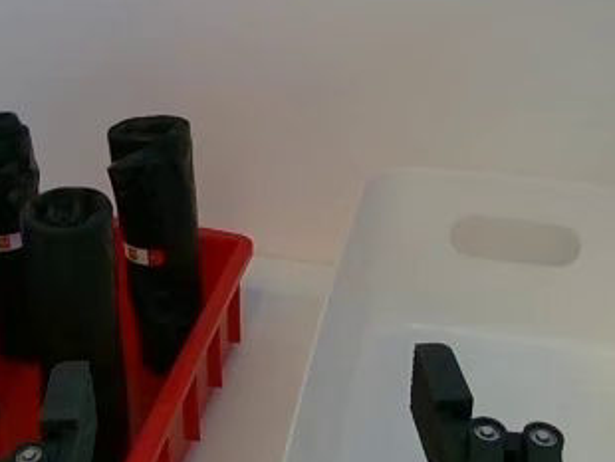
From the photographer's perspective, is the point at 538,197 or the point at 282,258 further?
the point at 282,258

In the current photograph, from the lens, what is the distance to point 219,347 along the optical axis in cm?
47.8

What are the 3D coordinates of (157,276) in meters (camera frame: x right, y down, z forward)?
(-0.088, 0.026, 0.459)

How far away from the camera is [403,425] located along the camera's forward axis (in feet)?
1.54

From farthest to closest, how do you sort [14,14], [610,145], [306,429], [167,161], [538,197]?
[14,14], [610,145], [538,197], [167,161], [306,429]

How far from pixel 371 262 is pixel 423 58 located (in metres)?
0.14

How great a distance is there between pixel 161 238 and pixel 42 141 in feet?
0.78

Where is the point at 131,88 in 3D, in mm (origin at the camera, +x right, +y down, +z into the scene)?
(-135, -110, 587)

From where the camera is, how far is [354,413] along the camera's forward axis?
47.1 centimetres

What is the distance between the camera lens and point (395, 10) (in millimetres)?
519

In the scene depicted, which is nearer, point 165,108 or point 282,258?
point 165,108

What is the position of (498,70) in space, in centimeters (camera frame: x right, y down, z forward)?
(12.7, -10.8, 52.6)

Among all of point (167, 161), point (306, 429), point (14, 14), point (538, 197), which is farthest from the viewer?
point (14, 14)

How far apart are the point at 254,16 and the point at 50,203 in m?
0.25

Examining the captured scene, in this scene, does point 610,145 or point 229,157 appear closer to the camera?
point 610,145

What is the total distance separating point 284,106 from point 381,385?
0.21 metres

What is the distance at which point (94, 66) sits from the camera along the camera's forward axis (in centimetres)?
58.4

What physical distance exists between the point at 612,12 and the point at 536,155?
0.351 feet

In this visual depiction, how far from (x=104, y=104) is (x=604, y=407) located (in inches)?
15.89

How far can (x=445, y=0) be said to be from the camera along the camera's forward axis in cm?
51.0

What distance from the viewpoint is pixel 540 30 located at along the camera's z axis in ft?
1.66

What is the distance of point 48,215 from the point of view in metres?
0.35

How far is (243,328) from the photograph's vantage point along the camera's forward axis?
553mm
